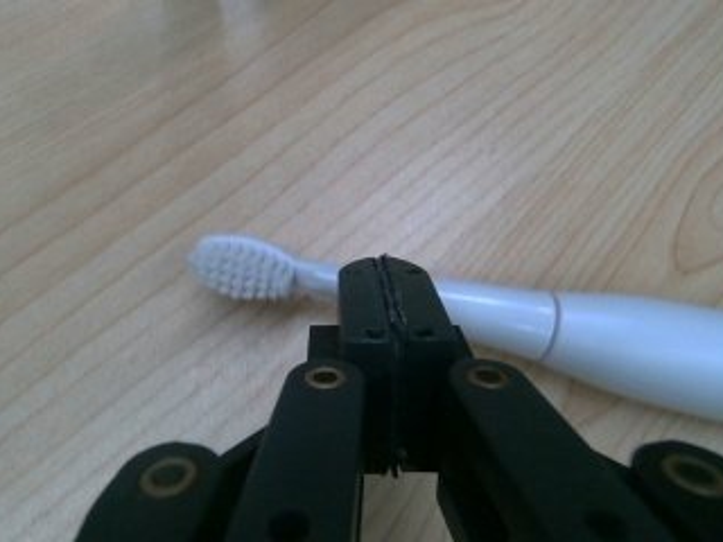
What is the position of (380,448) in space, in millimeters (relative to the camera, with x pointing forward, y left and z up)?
(82, -3, -29)

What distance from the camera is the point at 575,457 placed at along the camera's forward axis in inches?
2.26

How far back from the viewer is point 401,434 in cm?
8.1

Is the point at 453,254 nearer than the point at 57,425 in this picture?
No

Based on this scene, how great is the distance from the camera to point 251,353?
0.117 m

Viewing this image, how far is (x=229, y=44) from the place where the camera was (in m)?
0.148

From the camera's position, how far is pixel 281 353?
0.118 metres

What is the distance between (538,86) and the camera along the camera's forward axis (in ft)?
0.512

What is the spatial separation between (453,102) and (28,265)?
0.126m

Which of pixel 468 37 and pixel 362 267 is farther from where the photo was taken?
pixel 468 37

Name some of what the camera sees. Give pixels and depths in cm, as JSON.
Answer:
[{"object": "white electric toothbrush", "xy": [640, 344], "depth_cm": 11.5}]

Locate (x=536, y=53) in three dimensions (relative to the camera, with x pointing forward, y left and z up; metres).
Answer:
(0.161, -0.056, 0.070)

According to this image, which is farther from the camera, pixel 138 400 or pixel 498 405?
pixel 138 400

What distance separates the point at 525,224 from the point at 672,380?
0.167 ft

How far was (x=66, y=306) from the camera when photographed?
115 mm

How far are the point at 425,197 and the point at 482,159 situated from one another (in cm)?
2.2

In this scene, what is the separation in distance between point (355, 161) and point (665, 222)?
0.293 feet

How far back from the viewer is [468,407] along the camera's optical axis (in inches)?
2.62
